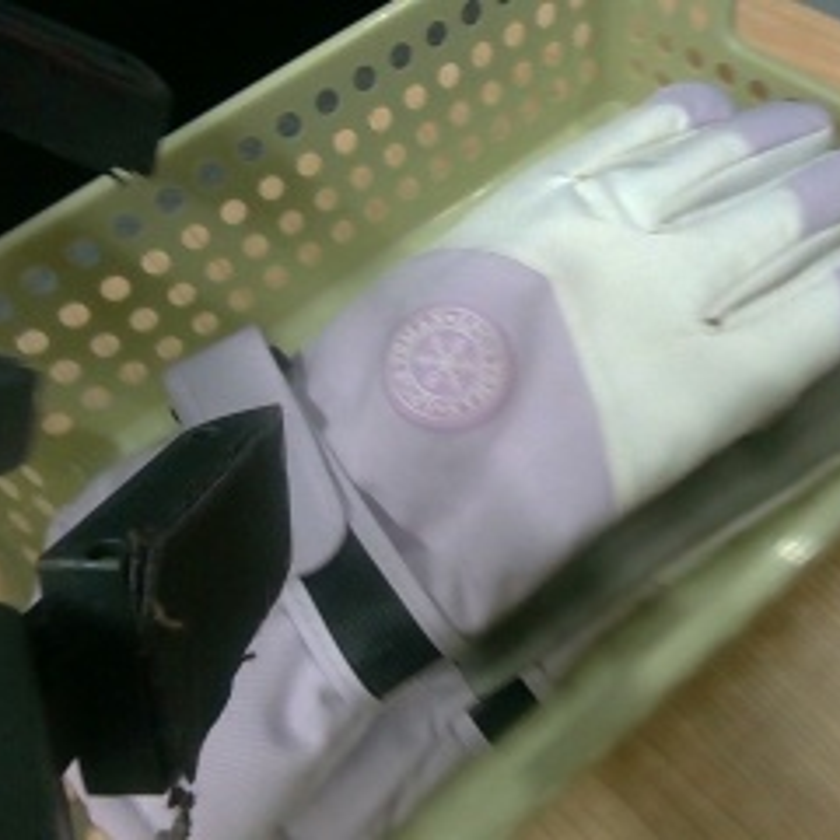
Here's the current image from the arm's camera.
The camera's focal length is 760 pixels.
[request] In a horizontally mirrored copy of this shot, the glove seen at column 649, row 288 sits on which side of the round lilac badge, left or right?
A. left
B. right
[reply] A
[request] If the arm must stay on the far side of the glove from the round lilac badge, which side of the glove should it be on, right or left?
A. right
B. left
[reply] A
